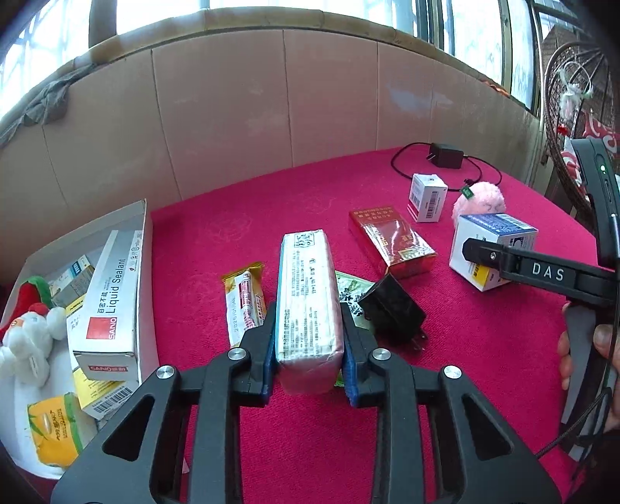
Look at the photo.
the small white box located at column 426, row 196 range from camera ... 24 cm
depth reading for the black plug adapter located at column 393, row 310 ... 14 cm
spatial distance the liquid sealant box located at column 112, row 295 to pixel column 245, row 109 ... 31 cm
deeper object, the liquid sealant box located at column 112, row 295 vs the white cardboard tray located at column 140, row 217 ... The white cardboard tray
